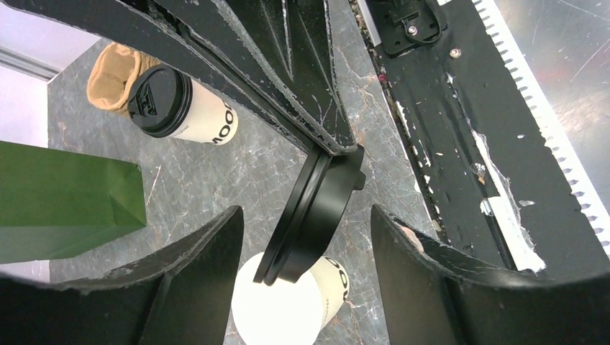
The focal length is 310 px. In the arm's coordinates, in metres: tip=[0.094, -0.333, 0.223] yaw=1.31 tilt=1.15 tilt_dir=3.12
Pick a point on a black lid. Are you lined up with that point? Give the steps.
Black lid: at (162, 89)
Where the gripper would land if lowered straight down: (399, 225)
Error right in the image: about -0.232 m
Error up in the image: about 0.156 m
Image right, in the arm's axes = (cos(yaw), sin(yaw)) = (cos(1.31), sin(1.31)) = (0.258, 0.966)
Image up, in the arm's axes = (-sin(yaw), cos(yaw)) = (-0.966, 0.258)
Move = error right * image right + error up * image up = -0.232 * (0.258, 0.966) + 0.156 * (-0.966, 0.258) = (-0.211, -0.184) m
New position = tip + move = (0.094, -0.333) + (-0.211, -0.184) = (-0.117, -0.517) m
Length of the move = sqrt((-0.211)^2 + (-0.184)^2) = 0.280 m
Lined up (within 0.02 m)? 0.280 >= 0.02, so no
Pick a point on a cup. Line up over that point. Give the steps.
Cup: at (176, 111)
Where the gripper would land if lowered straight down: (399, 225)
Error right in the image: about -0.212 m
Error up in the image: about 0.129 m
Image right, in the arm's axes = (cos(yaw), sin(yaw)) = (cos(1.31), sin(1.31)) = (0.258, 0.966)
Image up, in the arm's axes = (-sin(yaw), cos(yaw)) = (-0.966, 0.258)
Move = error right * image right + error up * image up = -0.212 * (0.258, 0.966) + 0.129 * (-0.966, 0.258) = (-0.179, -0.172) m
New position = tip + move = (0.094, -0.333) + (-0.179, -0.172) = (-0.085, -0.505) m
Length of the move = sqrt((-0.179)^2 + (-0.172)^2) = 0.248 m
Lined up before moving (within 0.02 m)? 0.248 >= 0.02, so no
